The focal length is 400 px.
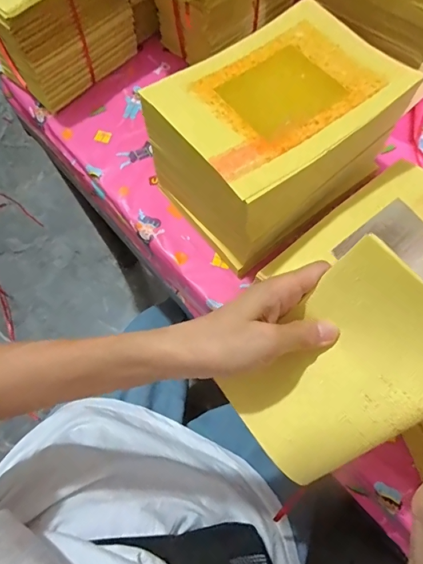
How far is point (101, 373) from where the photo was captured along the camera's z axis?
28.9 cm

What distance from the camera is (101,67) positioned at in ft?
1.870

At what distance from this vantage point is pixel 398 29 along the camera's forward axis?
17.69 inches

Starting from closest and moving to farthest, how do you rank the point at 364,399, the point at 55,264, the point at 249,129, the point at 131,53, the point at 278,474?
the point at 364,399, the point at 249,129, the point at 278,474, the point at 131,53, the point at 55,264

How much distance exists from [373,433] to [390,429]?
0.011 metres

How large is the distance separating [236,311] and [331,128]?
0.751 feet

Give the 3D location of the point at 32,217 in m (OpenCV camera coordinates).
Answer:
(-0.610, -0.218, 1.358)

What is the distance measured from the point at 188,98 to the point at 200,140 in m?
0.055

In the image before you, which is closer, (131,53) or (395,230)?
(395,230)

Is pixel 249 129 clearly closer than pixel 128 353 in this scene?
No

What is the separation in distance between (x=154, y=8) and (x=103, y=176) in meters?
0.268

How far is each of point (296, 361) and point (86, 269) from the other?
3.639 feet

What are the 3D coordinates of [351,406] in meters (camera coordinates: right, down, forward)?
(0.095, 0.085, 0.273)

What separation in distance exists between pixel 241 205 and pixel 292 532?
427 mm

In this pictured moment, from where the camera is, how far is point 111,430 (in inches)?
20.32

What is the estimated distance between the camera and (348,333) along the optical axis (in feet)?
0.925

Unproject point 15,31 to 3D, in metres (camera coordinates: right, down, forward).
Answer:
(-0.228, -0.290, 0.467)

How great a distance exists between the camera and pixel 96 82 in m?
0.577

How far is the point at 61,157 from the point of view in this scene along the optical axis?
1.855 ft

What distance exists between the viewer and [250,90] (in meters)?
0.408

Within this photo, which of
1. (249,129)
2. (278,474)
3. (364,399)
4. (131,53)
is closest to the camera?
(364,399)

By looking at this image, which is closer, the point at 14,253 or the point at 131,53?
the point at 131,53

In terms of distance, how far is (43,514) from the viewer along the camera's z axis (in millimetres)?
405
